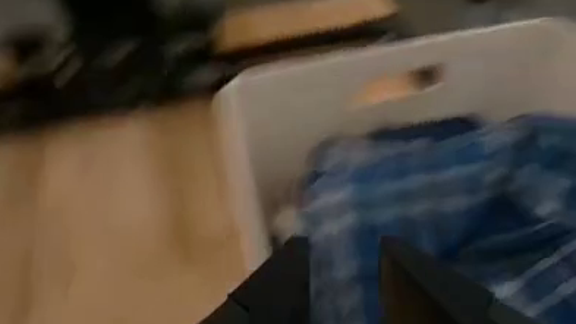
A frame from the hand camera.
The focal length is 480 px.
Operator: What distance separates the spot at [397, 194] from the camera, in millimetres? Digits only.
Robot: 323
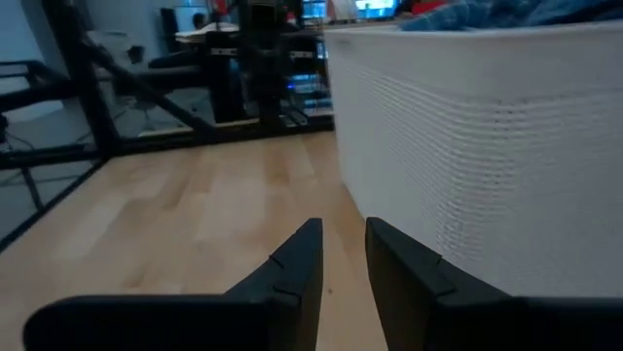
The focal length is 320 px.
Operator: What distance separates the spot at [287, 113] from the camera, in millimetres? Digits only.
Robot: 740
